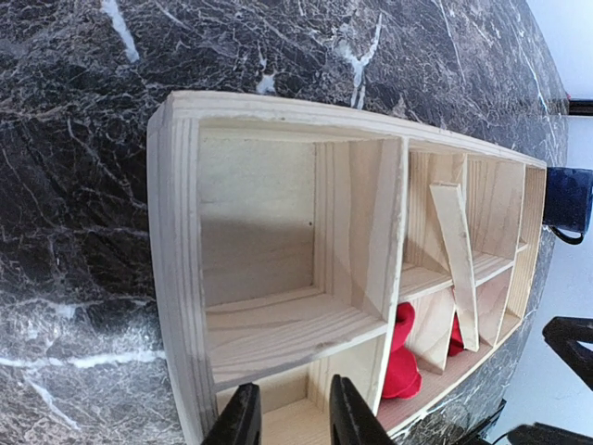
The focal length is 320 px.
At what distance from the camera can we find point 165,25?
0.342 feet

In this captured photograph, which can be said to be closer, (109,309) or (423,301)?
(109,309)

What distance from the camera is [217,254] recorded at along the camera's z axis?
0.13 metres

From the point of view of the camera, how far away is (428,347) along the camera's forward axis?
18.7cm

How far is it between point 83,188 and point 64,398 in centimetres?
9.4

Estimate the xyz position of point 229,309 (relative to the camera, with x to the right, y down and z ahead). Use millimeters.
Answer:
(-25, 36, 128)

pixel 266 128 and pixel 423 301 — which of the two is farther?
pixel 423 301

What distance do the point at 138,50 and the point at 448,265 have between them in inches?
7.32

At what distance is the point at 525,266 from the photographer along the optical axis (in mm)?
241

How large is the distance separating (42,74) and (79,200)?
0.05 m

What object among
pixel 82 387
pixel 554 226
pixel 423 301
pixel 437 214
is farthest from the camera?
pixel 554 226

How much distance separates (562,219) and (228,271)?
434 mm

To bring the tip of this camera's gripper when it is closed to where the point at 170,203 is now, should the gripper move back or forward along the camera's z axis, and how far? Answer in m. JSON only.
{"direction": "back", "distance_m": 0.021}

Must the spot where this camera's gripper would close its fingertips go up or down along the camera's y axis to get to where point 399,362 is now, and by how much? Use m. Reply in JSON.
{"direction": "down", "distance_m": 0.023}

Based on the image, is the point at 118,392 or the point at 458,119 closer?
the point at 118,392

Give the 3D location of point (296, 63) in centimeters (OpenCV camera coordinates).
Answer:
(0.4, -7.6, 13.8)

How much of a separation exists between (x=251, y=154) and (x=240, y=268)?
0.05 metres

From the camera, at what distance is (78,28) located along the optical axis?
86 mm

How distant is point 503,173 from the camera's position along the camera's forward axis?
19.5 centimetres

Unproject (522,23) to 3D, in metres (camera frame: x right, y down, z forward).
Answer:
(0.324, -0.278, 0.297)

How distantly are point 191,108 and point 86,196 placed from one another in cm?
6.5

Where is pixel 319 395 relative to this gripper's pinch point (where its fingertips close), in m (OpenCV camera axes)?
(0.014, 0.041, 0.064)

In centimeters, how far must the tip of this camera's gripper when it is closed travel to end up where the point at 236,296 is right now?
5.5

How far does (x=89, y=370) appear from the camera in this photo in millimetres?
108

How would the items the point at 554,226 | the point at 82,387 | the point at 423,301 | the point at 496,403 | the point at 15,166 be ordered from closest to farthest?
the point at 15,166 < the point at 82,387 < the point at 423,301 < the point at 554,226 < the point at 496,403

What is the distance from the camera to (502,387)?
46.7 centimetres

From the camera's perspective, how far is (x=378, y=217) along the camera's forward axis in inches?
4.58
